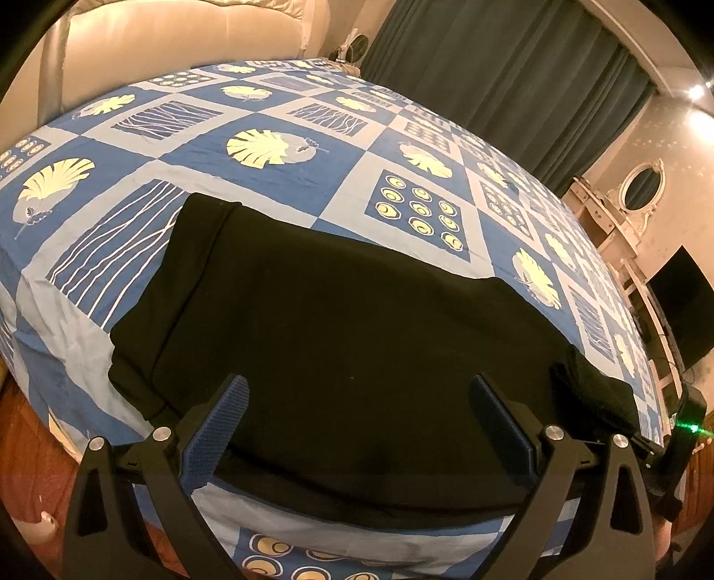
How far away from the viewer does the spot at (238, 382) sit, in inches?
3.9 in
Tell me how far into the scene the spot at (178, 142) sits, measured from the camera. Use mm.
270 mm
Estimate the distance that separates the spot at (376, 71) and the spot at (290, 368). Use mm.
3019 mm
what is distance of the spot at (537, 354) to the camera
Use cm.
24.9 cm
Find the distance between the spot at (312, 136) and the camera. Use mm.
401 mm
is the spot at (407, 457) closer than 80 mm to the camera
No
